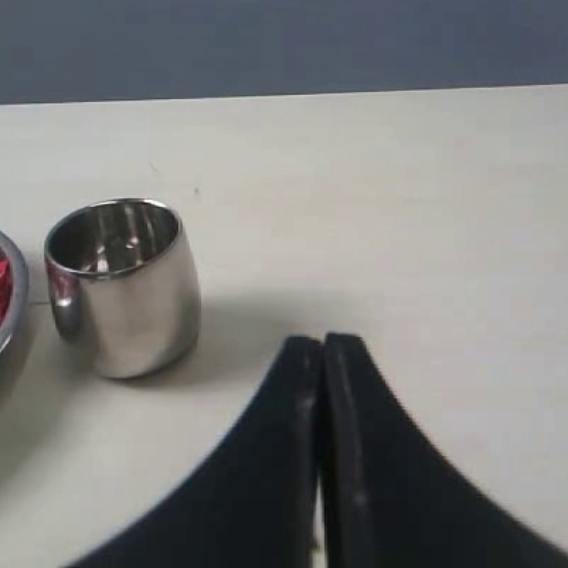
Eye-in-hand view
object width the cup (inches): 2.8
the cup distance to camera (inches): 12.9
